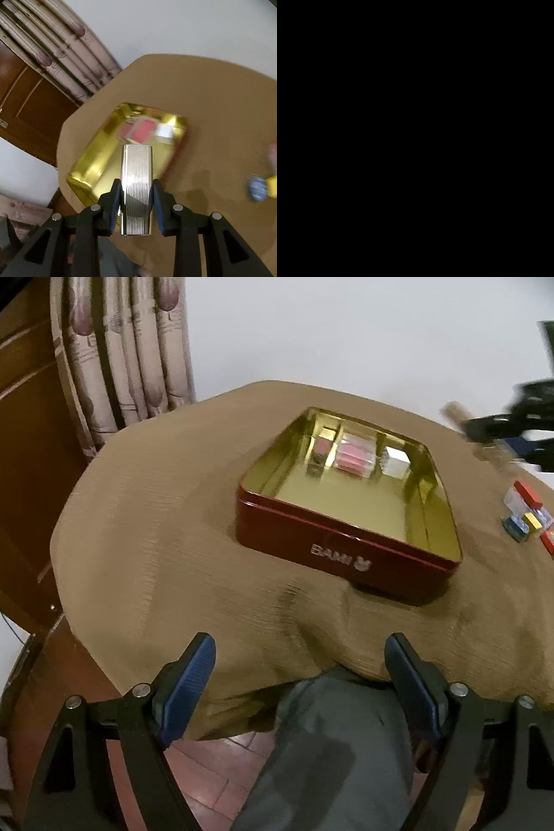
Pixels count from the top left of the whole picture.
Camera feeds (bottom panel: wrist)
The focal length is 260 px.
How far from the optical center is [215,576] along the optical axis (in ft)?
0.657

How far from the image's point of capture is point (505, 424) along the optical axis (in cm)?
10.2

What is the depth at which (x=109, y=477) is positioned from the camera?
0.278m

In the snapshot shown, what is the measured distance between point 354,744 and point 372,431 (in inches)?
14.12

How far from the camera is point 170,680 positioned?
76 mm

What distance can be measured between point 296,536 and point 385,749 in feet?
0.577

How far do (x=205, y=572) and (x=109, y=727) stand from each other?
0.500ft

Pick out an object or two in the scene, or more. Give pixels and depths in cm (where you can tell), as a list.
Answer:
- white box (396, 464): 29.7 cm
- grey-trousered knee (336, 738): 15.3 cm
- tin (336, 549): 17.9 cm
- red filling (354, 462): 29.3 cm
- table (153, 554): 22.0 cm
- patterned curtain (132, 354)

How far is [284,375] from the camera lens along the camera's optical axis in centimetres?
63.1

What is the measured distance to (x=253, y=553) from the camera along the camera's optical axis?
0.204 metres

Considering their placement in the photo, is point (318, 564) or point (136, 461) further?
point (136, 461)

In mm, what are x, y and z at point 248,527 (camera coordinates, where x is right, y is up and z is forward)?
(-20, 19, 190)

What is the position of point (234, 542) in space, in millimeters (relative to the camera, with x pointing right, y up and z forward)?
(-35, 9, 210)

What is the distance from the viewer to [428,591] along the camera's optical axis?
17.9 cm

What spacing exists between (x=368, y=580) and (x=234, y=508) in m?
0.131

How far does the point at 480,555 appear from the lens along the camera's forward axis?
9.04 inches

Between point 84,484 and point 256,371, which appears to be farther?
point 256,371

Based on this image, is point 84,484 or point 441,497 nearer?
point 441,497
